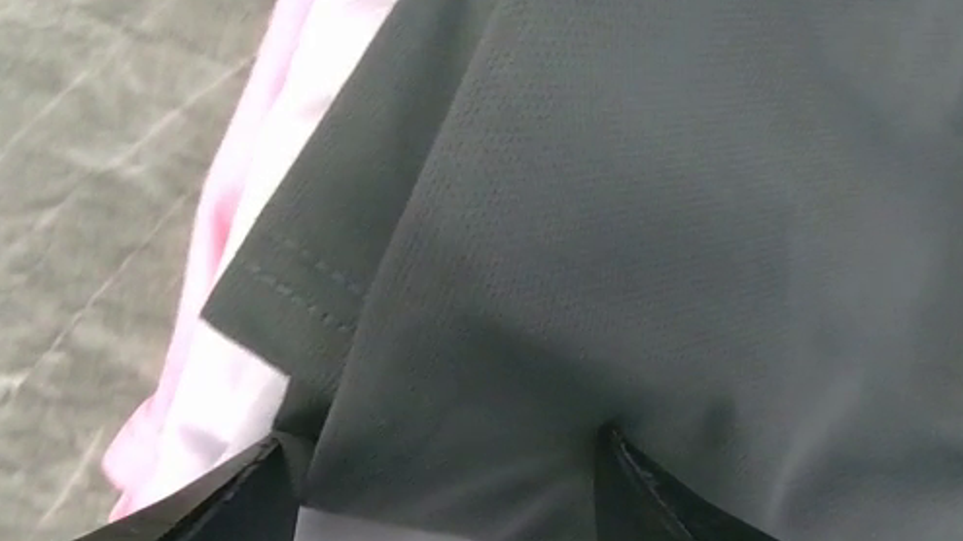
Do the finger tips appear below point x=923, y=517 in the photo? No.
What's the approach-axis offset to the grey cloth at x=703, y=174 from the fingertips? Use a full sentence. Ignoring sideways offset, the grey cloth is ahead of the fingertips along the gripper's axis by 37 millimeters.
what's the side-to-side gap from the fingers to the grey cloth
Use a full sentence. The sideways correction needed to align the end effector with the grey cloth is 49 millimeters to the right.
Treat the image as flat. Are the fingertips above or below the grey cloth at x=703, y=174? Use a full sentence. The fingertips appear below the grey cloth at x=703, y=174 in the image.
